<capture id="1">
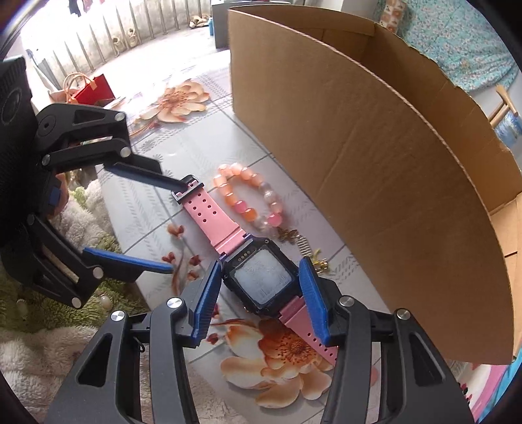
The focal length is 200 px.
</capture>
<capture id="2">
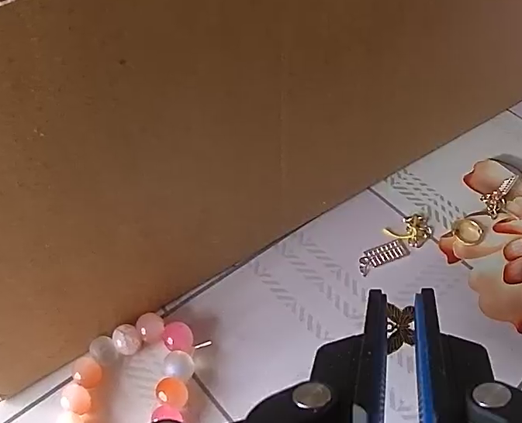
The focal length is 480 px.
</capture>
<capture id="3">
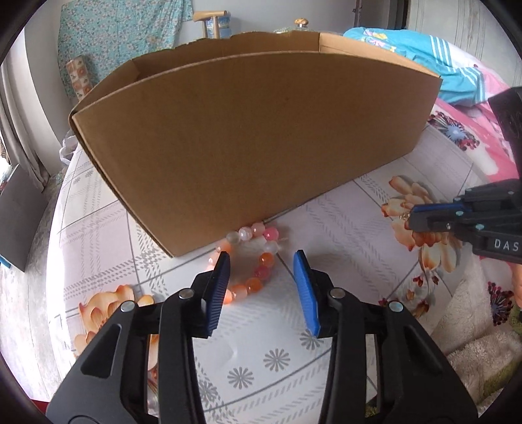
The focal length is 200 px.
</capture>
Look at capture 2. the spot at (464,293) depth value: 15.2 centimeters
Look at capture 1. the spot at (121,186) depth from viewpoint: 15.3 centimeters
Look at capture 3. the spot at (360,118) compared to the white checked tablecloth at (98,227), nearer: the spot at (360,118)
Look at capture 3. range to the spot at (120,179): 6.7 centimeters
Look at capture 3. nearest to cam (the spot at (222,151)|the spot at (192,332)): the spot at (192,332)
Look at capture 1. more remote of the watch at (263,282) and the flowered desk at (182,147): the flowered desk
